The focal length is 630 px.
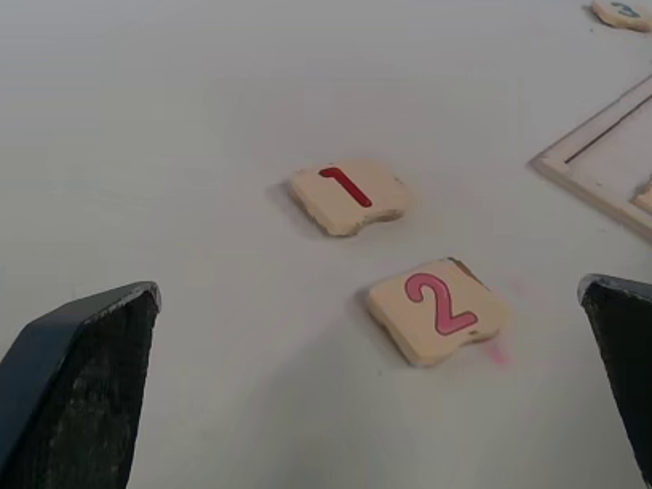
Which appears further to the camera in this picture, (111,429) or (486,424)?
(486,424)

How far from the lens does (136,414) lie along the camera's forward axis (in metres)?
0.09

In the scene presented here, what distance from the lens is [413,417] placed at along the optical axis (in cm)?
14.8

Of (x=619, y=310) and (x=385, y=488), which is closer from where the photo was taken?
(x=619, y=310)

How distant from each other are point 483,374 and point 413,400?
0.073 ft

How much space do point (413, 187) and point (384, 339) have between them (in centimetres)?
6.7

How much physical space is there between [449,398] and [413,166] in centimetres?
9.3

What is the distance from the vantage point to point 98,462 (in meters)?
0.07

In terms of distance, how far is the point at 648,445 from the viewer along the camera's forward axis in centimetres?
8.6

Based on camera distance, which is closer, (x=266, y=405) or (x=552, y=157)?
(x=266, y=405)

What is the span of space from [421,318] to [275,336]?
4.0cm

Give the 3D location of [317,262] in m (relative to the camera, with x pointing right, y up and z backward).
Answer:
(-0.002, -0.005, -0.177)

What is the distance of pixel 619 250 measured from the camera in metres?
0.21

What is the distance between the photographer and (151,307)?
0.321 ft

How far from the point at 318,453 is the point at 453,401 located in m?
0.04

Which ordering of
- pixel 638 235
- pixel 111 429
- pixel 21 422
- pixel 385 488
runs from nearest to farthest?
pixel 21 422
pixel 111 429
pixel 385 488
pixel 638 235

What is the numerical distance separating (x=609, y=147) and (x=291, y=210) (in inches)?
5.75

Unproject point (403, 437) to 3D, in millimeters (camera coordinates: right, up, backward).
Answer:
(18, -44, -144)

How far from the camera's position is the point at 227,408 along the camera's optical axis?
5.47 inches

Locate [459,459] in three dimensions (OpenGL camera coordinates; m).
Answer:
(0.030, -0.048, -0.143)

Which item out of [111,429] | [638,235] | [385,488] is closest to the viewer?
[111,429]

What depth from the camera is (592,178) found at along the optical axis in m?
0.24

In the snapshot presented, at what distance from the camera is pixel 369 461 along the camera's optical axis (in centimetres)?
13.8
